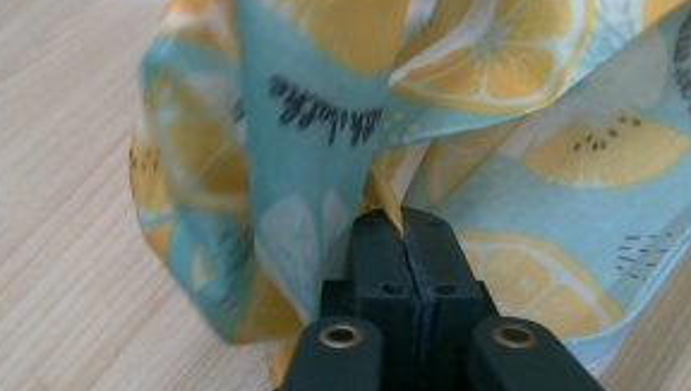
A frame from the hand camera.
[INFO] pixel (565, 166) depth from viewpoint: 6 in.
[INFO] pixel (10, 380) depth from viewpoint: 7 in.
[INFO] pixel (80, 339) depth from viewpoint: 7 in.
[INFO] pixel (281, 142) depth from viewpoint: 3 in.
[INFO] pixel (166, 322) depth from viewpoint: 7 in.
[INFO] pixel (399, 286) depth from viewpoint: 3 in.
